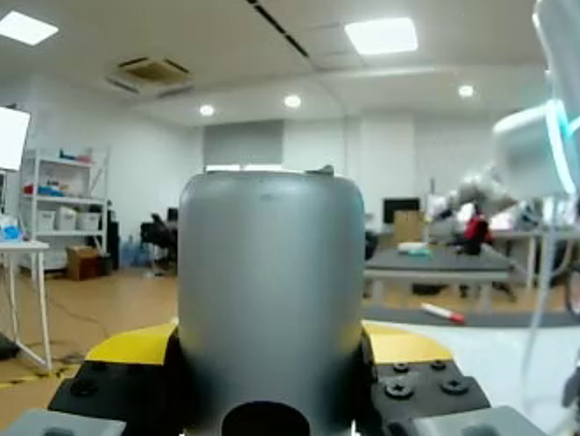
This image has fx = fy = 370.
viewer distance to pixel x=46, y=152:
3.82 m
Euclidean pixel x=155, y=14–pixel x=101, y=166:
2.64 m
depth at pixel x=101, y=166:
4.64 m
line length pixel x=333, y=0 to pixel x=46, y=152:
3.70 m
pixel x=155, y=14 depth:
2.71 m
pixel x=44, y=29 camera distance:
2.63 m
